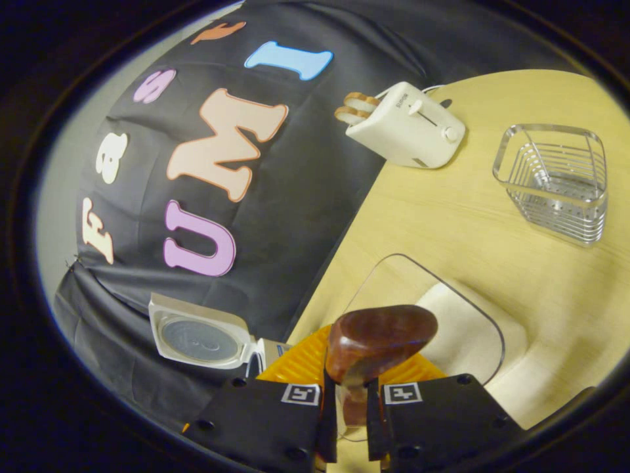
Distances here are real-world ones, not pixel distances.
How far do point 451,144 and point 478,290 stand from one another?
0.266m

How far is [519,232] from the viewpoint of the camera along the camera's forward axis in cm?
15.6

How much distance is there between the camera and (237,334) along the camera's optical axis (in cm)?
35.8

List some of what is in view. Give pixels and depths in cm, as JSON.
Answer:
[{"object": "white toaster", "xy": [405, 128], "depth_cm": 26.2}, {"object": "wooden table", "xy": [476, 223], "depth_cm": 22.5}]

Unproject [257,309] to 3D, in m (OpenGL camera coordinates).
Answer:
(-0.239, -0.323, -0.764)

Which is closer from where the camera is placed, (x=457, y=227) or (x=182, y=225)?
(x=457, y=227)

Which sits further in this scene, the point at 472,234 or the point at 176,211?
the point at 176,211

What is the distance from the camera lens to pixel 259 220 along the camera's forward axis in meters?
0.653

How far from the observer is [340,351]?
0.064 m

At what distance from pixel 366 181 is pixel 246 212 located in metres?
0.400

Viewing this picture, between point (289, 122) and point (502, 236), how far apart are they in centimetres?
62.4

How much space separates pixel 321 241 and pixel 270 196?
0.784 ft

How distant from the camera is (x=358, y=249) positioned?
1.667ft

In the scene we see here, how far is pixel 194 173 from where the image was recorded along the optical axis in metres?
0.565

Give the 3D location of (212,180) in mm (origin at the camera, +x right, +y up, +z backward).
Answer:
(-330, 196, -584)

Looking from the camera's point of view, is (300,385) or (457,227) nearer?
(300,385)

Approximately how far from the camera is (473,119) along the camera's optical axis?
26.9 cm

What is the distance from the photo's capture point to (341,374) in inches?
2.76
